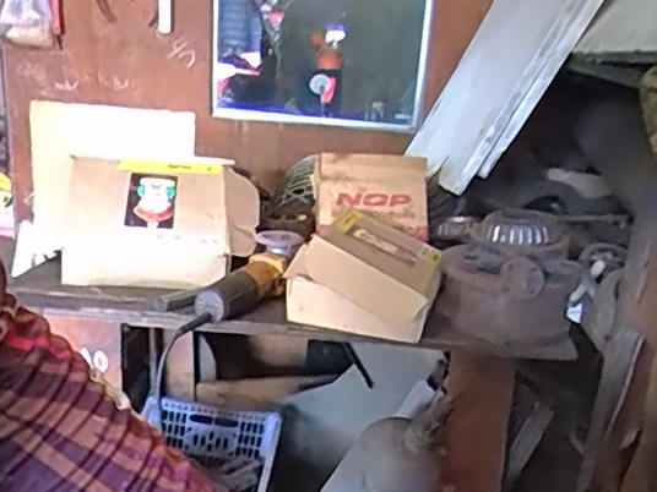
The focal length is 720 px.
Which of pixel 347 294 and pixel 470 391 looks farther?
pixel 470 391

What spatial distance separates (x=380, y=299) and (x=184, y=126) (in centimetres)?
124.3

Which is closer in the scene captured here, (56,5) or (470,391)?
(470,391)

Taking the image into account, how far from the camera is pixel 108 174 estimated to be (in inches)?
48.96

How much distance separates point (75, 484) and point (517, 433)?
3.992 ft

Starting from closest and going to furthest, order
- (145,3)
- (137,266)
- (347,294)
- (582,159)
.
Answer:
(347,294) → (137,266) → (582,159) → (145,3)

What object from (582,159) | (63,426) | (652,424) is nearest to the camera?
(63,426)

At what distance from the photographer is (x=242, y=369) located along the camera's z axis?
222.0 centimetres

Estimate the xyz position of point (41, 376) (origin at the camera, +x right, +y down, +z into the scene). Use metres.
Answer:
(-0.128, 0.058, 0.327)

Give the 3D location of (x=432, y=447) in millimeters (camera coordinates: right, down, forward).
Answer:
(165, 320, 1131)

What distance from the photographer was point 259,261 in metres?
1.202

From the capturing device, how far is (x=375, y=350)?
66.39 inches

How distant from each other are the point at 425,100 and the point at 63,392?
1.729 metres

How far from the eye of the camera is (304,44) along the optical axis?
8.835ft

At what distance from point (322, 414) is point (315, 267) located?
0.854m

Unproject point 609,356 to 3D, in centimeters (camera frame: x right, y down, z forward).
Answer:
(43.1, 17.0, 107.7)

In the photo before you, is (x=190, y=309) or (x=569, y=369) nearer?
(x=190, y=309)

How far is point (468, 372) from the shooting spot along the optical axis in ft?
4.070

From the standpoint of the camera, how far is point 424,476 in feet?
3.709

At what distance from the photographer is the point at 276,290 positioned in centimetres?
118.0

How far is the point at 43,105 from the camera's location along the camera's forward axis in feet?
6.889

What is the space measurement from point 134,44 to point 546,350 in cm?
145.6

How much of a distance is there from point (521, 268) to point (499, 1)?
736 millimetres
